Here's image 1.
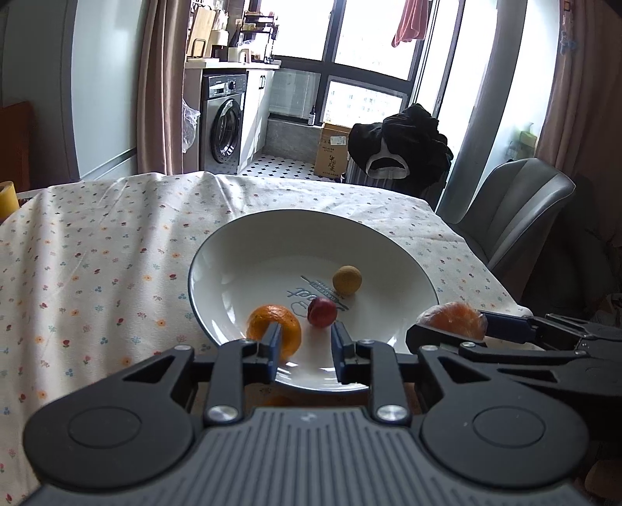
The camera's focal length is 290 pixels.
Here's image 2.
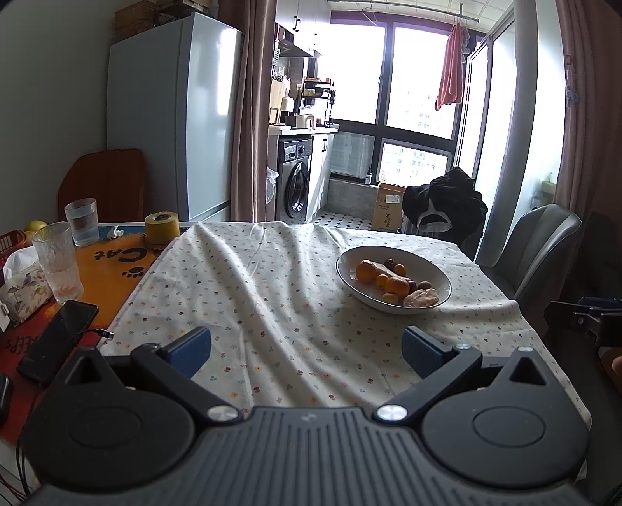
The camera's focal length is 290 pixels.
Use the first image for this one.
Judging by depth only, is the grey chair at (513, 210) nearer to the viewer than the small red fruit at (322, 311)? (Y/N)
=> N
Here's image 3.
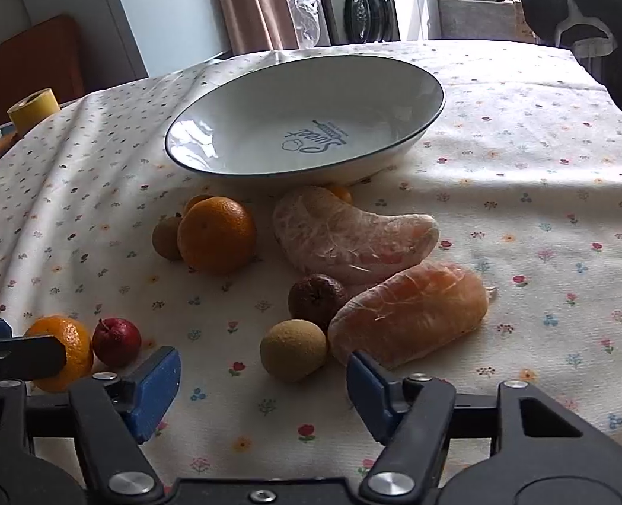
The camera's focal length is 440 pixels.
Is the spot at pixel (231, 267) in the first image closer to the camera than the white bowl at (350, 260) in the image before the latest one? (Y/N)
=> Y
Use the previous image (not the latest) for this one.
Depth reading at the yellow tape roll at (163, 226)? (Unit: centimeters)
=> ~57 centimeters
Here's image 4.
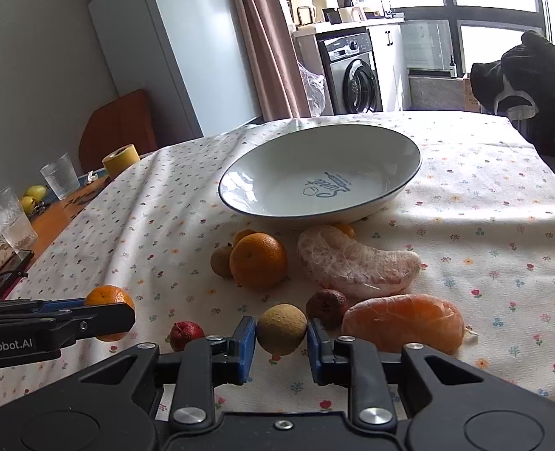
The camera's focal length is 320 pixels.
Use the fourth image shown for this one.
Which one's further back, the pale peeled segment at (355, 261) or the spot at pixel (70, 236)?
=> the spot at pixel (70, 236)
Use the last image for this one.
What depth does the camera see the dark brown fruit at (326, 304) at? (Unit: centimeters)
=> ~19 centimeters
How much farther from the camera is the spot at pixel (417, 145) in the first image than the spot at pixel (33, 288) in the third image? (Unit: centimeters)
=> 76 centimeters
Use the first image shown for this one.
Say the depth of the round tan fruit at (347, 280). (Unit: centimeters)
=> ~26 centimeters
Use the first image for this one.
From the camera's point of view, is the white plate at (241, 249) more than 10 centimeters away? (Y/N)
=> Y
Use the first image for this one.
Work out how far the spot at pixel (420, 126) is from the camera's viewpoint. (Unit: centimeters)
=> ~105 centimeters
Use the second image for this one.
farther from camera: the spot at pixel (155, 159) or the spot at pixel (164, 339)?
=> the spot at pixel (155, 159)
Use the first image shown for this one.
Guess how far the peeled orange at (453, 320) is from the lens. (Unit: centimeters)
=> ~17 centimeters
